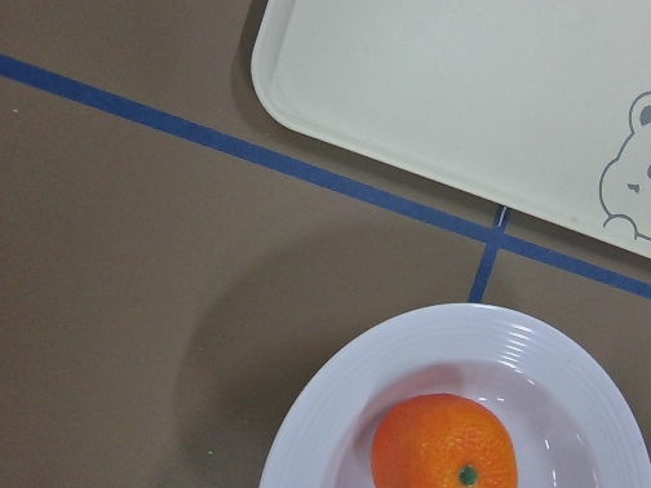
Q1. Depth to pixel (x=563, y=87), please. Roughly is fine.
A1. 39 cm

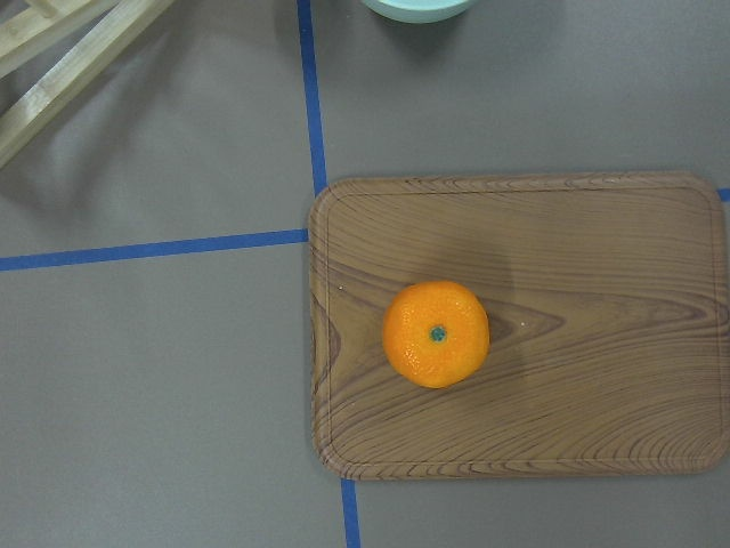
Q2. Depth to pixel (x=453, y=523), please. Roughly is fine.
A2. 38 cm

